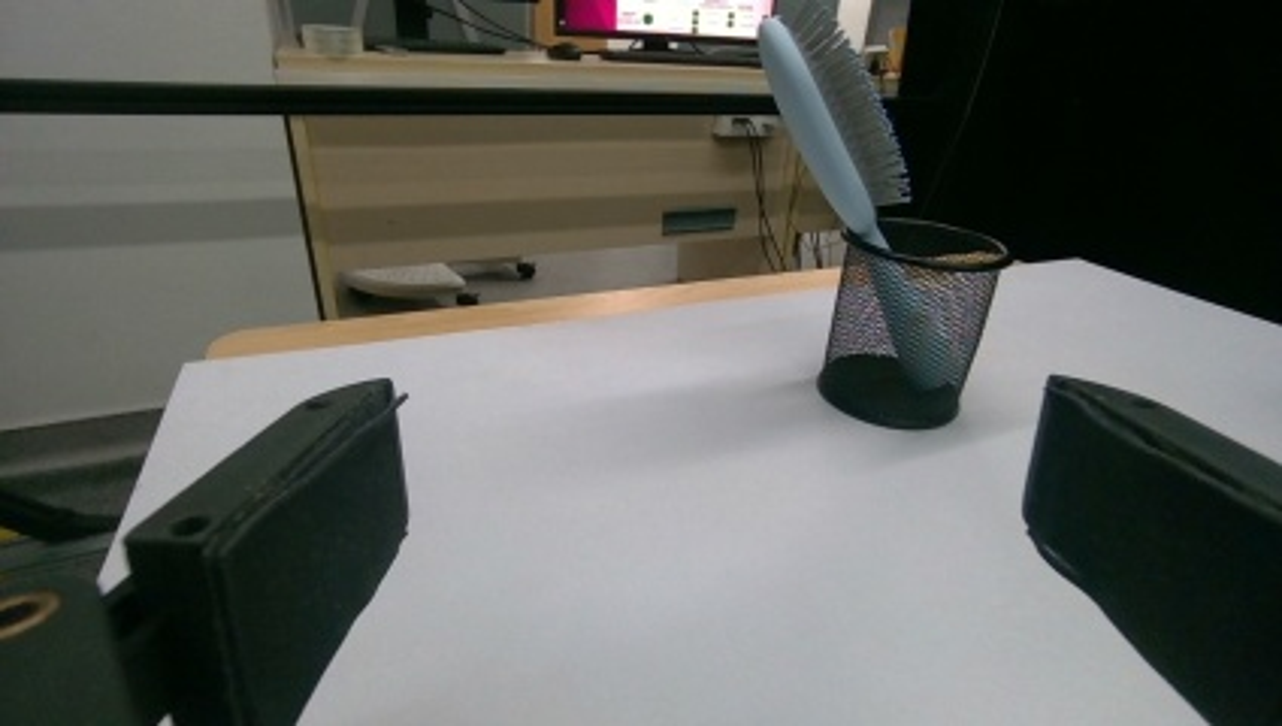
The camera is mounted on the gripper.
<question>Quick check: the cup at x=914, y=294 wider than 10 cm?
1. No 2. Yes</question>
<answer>1</answer>
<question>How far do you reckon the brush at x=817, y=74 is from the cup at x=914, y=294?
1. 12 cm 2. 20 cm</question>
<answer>1</answer>
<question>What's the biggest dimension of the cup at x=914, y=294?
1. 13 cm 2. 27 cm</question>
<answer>1</answer>
